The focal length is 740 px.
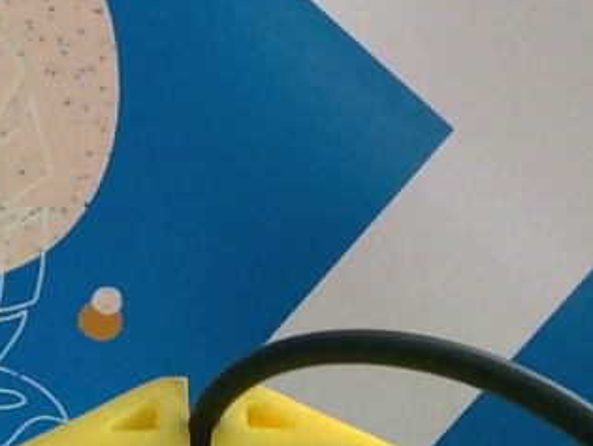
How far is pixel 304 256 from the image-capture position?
17.59 inches

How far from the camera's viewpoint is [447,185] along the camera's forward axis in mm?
452

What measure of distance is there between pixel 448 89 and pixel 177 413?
38.4 centimetres

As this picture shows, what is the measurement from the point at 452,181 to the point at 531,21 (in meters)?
0.103

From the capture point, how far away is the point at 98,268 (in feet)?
1.404

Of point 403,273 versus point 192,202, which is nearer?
point 192,202

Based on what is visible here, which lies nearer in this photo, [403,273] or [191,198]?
[191,198]

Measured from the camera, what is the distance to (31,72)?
0.397 metres

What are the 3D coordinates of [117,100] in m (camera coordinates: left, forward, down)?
(0.101, 0.409, -0.069)

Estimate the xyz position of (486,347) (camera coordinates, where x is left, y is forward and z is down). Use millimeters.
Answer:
(-113, 477, 74)

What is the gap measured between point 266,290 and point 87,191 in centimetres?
12.1

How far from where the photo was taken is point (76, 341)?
0.435 m

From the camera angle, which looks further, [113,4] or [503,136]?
[503,136]

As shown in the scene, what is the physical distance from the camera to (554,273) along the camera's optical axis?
47.5 cm

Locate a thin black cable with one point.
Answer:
[435, 356]

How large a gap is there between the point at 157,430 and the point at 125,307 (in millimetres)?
367

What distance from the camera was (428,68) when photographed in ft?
1.430

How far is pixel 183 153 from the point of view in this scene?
1.385ft
